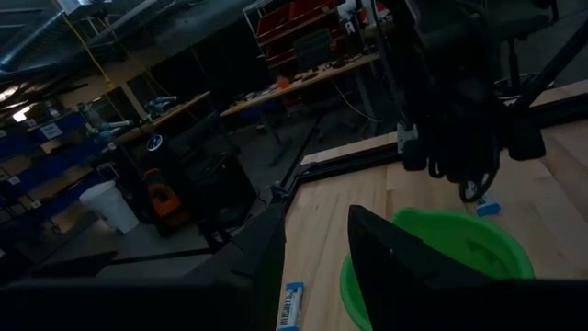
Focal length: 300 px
Question: Need the left-right offset of the green bucket at (x=456, y=233) wrt the fingertips. In centimeters, please.
Answer: right by 16.5

Question: Give the along-axis distance from the fingertip plane to the green bucket at (x=456, y=233). In centimeters, please. Number only.
Answer: 18.5

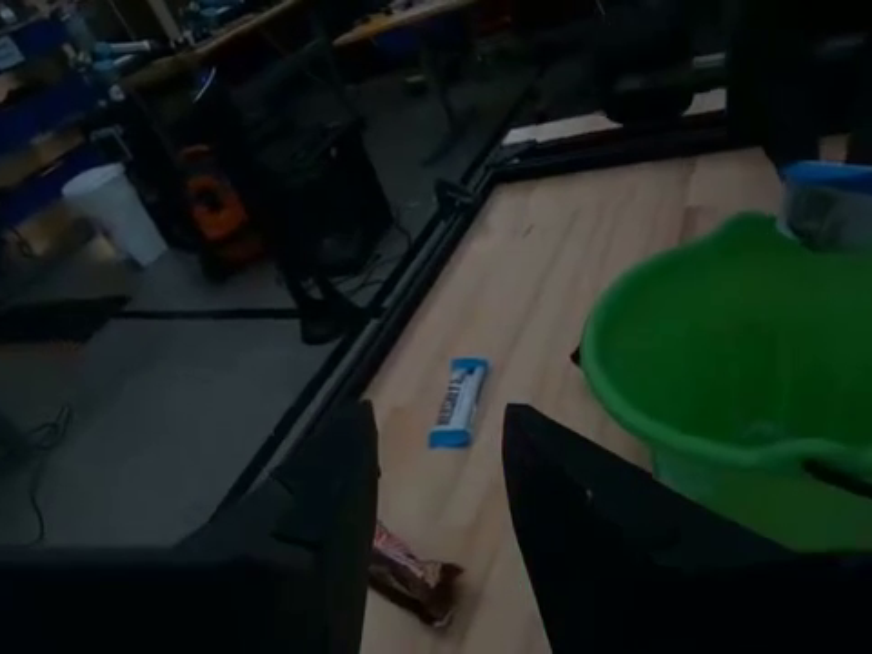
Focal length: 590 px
Question: Need the left-right offset of the green bucket at (x=776, y=355) wrt the fingertips. In centimeters, please.
Answer: right by 20.6

Question: Give the along-axis distance from the fingertip plane to the green bucket at (x=776, y=355). In centimeters, please. Number only.
Answer: 21.2

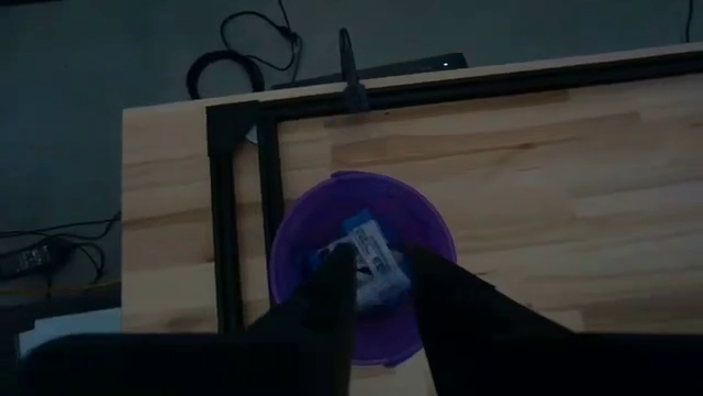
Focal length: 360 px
Question: Need the left-right offset of the purple bucket at (x=355, y=191) wrt the fingertips. In centimeters, please.
Answer: left by 1.0

Question: Give the along-axis distance from the fingertip plane to the purple bucket at (x=355, y=191). In centimeters, please. Number only.
Answer: 20.1

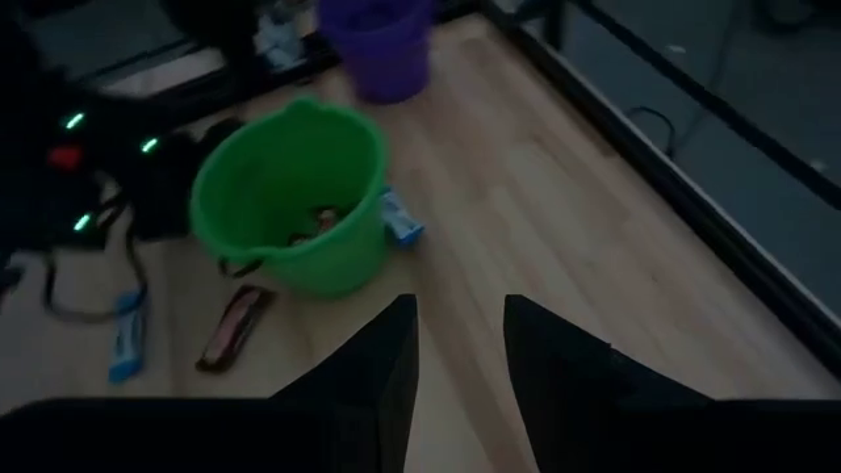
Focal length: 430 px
Question: Need the left-right offset of the green bucket at (x=298, y=163) wrt the fingertips. In centimeters, please.
Answer: left by 13.7

Question: Give the along-axis distance from the fingertip plane to the green bucket at (x=298, y=163). In centimeters, please. Number only.
Answer: 33.3

